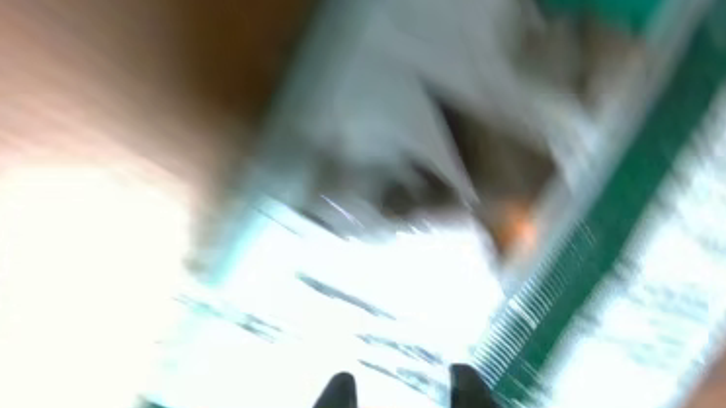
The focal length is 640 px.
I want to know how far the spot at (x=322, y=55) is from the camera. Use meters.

~0.128 m

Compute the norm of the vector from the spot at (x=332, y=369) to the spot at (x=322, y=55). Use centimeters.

~7.4 cm

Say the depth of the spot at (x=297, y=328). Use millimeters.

~148 mm

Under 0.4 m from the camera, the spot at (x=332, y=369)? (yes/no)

Yes

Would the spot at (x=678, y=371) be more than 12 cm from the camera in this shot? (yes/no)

Yes

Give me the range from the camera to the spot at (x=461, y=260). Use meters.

~0.150 m

